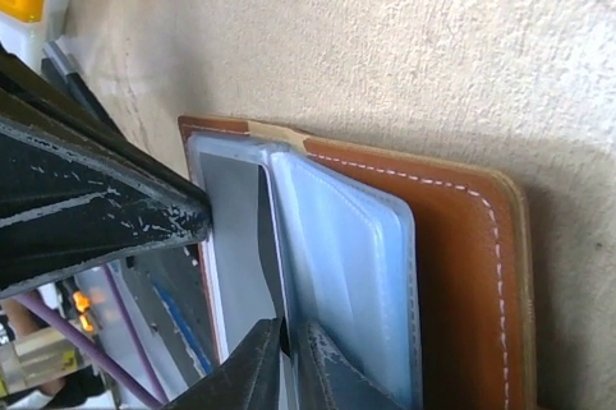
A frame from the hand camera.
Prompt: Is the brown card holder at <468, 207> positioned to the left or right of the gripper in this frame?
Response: right

